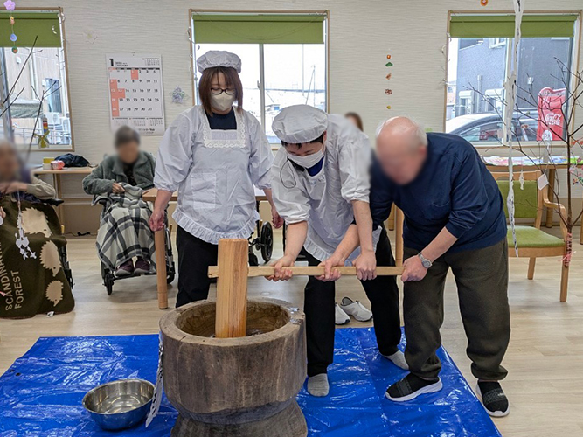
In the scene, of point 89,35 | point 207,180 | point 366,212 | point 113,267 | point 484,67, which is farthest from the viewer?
point 113,267

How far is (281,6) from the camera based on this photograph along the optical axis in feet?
15.8

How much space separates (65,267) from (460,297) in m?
2.40

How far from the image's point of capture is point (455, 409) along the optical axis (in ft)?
6.18

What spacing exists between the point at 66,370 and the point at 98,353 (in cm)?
18

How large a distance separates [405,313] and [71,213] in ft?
9.34

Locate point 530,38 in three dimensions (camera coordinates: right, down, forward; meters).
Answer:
(2.40, -1.80, 5.11)

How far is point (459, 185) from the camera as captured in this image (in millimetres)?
1592

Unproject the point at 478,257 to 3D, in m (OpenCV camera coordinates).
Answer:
(0.66, 0.14, 1.80)

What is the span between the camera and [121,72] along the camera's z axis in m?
0.69

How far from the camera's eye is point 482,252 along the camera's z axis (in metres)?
1.79

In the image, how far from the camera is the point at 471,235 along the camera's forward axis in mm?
1777

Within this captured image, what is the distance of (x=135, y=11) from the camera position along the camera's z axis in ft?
13.8

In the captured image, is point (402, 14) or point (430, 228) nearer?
point (430, 228)

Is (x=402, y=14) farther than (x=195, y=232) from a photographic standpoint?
Yes

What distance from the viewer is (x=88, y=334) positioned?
263 cm

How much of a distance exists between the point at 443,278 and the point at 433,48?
341 centimetres

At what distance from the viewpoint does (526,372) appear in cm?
221

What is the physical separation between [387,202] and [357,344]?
978 mm

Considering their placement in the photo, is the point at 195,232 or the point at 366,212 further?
the point at 195,232

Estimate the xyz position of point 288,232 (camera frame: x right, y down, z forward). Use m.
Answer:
(-0.01, 0.05, 1.88)

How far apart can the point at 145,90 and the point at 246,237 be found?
1700mm

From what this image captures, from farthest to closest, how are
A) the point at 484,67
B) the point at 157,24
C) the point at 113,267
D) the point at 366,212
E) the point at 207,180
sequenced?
1. the point at 157,24
2. the point at 113,267
3. the point at 207,180
4. the point at 366,212
5. the point at 484,67
